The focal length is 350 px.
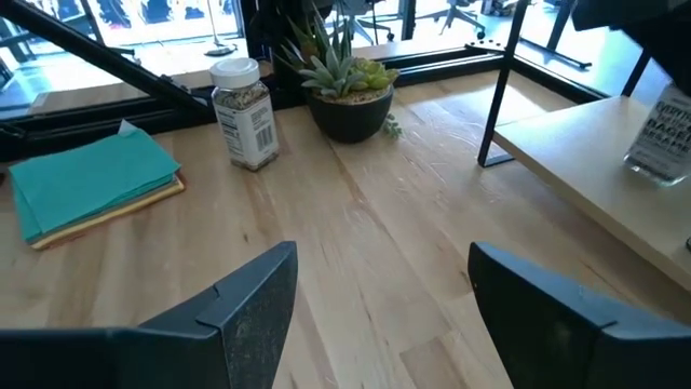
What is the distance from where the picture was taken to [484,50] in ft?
1.98

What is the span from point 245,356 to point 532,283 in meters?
0.06

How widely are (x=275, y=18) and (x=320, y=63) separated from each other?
0.318 feet

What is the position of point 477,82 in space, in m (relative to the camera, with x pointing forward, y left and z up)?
(0.547, -0.198, 0.177)

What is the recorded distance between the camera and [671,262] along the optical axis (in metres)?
0.23

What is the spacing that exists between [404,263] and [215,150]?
261mm

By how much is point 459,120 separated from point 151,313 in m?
0.40

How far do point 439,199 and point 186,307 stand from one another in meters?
0.30

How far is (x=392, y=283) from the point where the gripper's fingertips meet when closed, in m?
0.17

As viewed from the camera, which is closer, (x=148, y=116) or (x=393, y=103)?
(x=148, y=116)

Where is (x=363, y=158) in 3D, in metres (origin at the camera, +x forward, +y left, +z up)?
(0.396, -0.013, 0.042)

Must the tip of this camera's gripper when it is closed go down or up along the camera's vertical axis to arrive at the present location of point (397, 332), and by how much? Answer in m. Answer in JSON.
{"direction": "down", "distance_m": 0.076}

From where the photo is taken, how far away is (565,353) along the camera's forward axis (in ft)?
0.21

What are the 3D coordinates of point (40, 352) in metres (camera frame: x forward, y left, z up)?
(0.035, 0.031, -0.016)

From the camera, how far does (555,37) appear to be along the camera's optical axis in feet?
9.32

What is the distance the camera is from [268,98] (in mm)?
348

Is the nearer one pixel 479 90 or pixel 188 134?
pixel 188 134

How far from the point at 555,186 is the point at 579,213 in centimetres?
5.4

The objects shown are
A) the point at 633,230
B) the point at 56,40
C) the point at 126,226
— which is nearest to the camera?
the point at 633,230

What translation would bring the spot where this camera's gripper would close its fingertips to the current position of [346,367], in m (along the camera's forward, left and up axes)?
(0.113, 0.014, -0.092)

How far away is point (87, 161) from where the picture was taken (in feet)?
1.19

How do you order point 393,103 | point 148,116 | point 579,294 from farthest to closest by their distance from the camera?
1. point 393,103
2. point 148,116
3. point 579,294

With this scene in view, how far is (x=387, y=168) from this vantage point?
15.01 inches

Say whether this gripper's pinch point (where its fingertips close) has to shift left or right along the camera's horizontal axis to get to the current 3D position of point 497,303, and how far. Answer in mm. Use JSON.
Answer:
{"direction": "right", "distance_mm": 26}

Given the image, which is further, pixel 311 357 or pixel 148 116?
pixel 148 116

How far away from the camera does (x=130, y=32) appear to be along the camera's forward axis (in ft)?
9.73

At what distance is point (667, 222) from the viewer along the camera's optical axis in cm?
25.6
